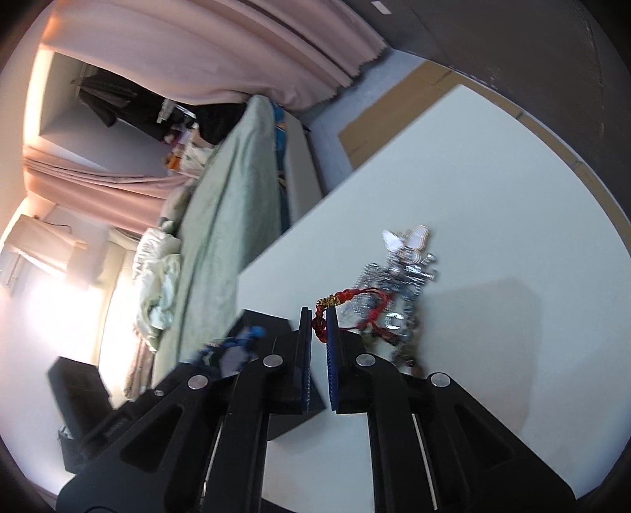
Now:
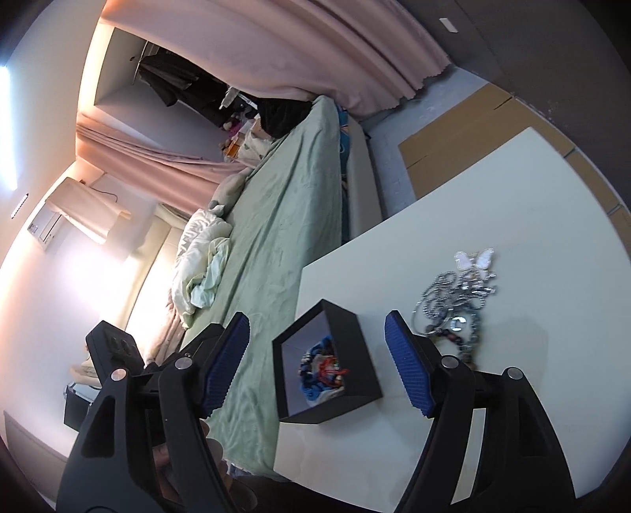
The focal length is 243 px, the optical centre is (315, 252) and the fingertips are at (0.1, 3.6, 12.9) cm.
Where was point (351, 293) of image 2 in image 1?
[282, 296]
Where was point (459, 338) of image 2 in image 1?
[395, 337]
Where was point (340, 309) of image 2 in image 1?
[267, 317]
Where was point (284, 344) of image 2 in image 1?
[222, 360]
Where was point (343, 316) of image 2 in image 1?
[270, 324]
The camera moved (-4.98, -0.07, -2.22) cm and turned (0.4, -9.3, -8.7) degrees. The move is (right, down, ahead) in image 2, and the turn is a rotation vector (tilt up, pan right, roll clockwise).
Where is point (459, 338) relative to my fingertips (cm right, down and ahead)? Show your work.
Match in image 1: (395, 337)
Lens distortion: too large to triangulate
Depth ≈ 17.6 cm
Right of the camera ≈ 12.6 cm
Down from the camera ≈ 7.5 cm
From the fingertips = (right, down, depth) - fingertips = (12.6, 7.5, 17.6) - (0.1, 3.6, 12.9) = (12.5, 3.9, 4.7) cm
Between the fingers? no
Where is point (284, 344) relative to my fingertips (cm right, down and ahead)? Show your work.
Match in image 1: (222, 360)
Lens distortion: too large to triangulate
Depth ≈ 30.7 cm
Right of the camera ≈ -4.2 cm
Down from the camera ≈ 12.2 cm
From the fingertips = (right, down, depth) - fingertips = (-4.2, 12.2, 30.7) - (0.1, 3.6, 12.9) = (-4.3, 8.6, 17.8) cm
Between the fingers? no
